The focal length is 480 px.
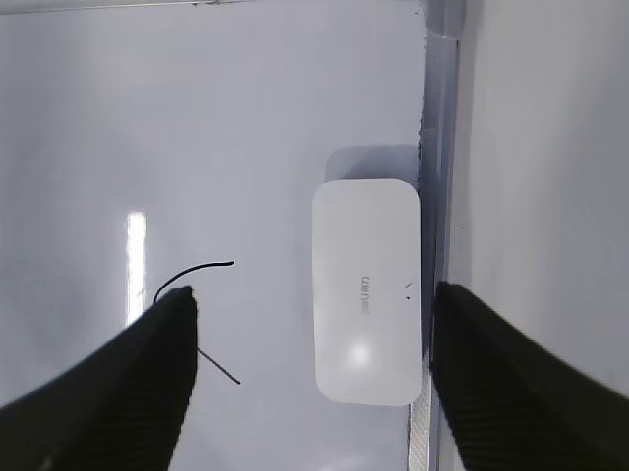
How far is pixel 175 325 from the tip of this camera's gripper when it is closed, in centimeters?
3.4

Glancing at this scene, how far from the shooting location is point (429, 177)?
0.275 metres

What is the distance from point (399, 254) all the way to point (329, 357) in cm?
7.7

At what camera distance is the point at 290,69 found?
28.3 cm

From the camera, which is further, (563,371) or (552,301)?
(552,301)

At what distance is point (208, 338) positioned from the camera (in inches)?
12.41

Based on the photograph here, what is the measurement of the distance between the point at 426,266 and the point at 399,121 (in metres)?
0.086

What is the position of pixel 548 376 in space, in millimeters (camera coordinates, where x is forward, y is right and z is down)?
(79, 38, 26)

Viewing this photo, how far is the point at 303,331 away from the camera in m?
0.301

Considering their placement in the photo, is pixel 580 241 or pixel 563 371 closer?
pixel 563 371

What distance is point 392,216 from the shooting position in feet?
0.904

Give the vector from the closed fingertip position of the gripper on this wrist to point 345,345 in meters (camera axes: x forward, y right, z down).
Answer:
(0.171, 0.019, 0.052)

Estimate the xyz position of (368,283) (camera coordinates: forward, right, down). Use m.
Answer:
(0.286, 0.030, 0.039)

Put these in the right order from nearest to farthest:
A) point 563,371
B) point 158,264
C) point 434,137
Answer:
1. point 563,371
2. point 434,137
3. point 158,264

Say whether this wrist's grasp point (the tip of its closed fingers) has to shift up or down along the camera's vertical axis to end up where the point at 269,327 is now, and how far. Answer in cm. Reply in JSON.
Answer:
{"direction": "down", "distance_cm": 4.4}

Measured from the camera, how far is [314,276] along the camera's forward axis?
292 mm

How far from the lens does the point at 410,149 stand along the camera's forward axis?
10.78 inches

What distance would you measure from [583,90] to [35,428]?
0.956ft

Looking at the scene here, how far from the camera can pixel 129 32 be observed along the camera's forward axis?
0.993 ft

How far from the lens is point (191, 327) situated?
0.114 metres

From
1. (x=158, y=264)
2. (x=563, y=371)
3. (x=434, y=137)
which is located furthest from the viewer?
(x=158, y=264)

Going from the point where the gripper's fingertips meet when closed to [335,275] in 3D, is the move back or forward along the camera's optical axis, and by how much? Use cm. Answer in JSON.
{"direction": "forward", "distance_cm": 16.9}

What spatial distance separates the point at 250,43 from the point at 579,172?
0.202 meters

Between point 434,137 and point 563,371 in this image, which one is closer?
point 563,371

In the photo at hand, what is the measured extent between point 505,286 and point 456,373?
19.9 cm

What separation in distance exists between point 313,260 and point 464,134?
0.380ft

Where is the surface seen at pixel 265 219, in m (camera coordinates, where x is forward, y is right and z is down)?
(0.298, -0.032, 0.001)
